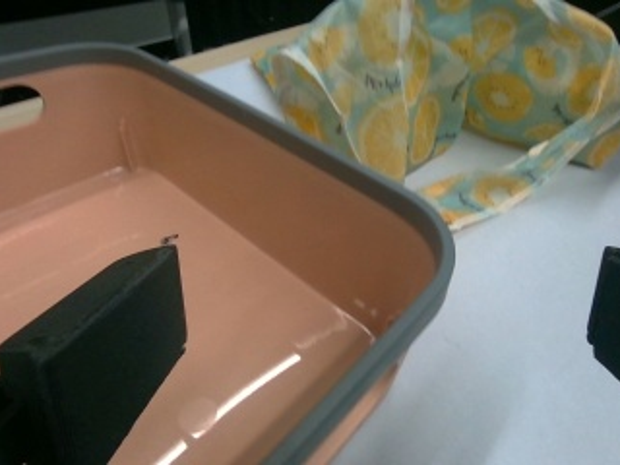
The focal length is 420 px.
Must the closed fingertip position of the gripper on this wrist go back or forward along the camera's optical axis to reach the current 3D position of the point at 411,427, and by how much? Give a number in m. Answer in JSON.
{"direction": "forward", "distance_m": 0.075}

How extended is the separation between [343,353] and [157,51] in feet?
6.304

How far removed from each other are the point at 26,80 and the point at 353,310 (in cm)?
23.2

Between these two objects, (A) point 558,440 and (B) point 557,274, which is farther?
(B) point 557,274

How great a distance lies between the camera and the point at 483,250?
27.0cm

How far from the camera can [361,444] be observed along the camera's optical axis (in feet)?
0.595

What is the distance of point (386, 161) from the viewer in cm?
31.4

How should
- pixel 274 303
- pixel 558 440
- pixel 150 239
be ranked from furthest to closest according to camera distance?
pixel 150 239 → pixel 274 303 → pixel 558 440

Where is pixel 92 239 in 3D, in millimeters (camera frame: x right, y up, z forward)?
(-133, -4, 270)

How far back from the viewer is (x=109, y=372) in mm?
67

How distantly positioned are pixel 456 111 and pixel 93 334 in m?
0.351

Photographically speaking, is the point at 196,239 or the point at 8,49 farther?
the point at 8,49

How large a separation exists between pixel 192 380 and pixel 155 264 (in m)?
0.143

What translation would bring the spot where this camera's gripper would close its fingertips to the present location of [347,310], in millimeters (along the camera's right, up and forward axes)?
(1, -35, 116)

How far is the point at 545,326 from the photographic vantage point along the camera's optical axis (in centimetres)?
22.7

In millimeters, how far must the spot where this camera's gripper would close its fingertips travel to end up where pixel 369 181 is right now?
71

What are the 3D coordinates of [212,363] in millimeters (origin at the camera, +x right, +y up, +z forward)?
(-47, -64, 211)

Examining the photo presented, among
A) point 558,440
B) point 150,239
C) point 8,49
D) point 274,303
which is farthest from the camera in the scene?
point 8,49

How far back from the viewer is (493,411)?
7.56 inches

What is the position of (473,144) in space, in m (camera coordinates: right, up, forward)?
(0.146, 0.079, 0.364)

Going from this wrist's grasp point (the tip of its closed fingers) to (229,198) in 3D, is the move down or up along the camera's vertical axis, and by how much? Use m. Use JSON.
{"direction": "up", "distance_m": 0.028}

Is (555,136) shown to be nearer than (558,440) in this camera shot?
No

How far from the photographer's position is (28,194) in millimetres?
285

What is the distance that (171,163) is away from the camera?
29.7 cm

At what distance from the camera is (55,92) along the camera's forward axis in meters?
0.271

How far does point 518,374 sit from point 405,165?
171mm

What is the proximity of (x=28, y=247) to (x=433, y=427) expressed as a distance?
24.9 cm
